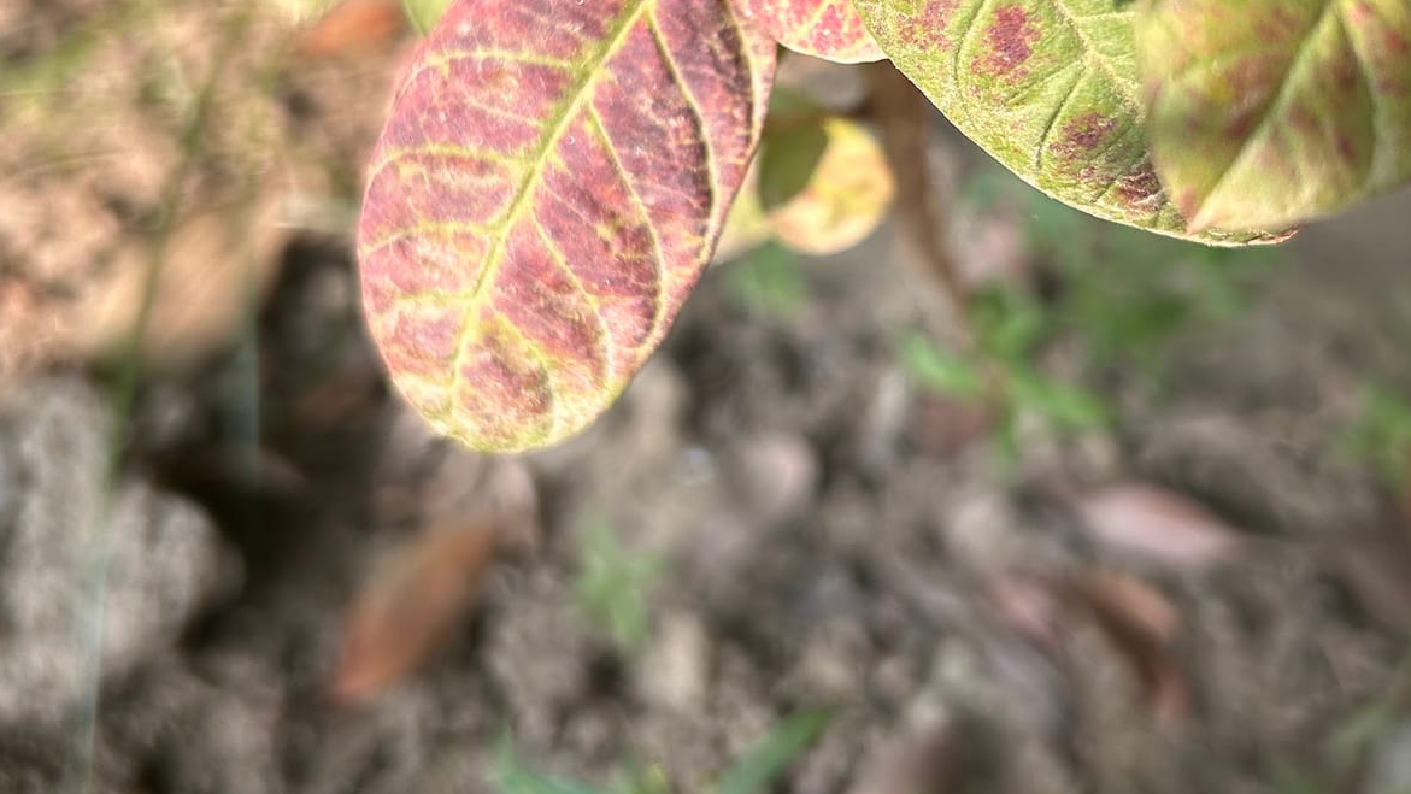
Euclidean distance the spot at pixel (498, 558) to the gray stone at (82, 565) ... 103 mm
camera range to the gray stone at (82, 565) ... 585 mm
estimated 3D distance, the spot at pixel (582, 525) to the spot at pixel (1000, 495) ... 109 mm
the spot at pixel (498, 558) z-depth ... 608 mm
estimated depth of the spot at pixel (106, 581) ... 580 mm
camera depth of the spot at pixel (582, 525) ... 613 mm
the spot at pixel (1000, 495) z distance from camera ... 610 mm
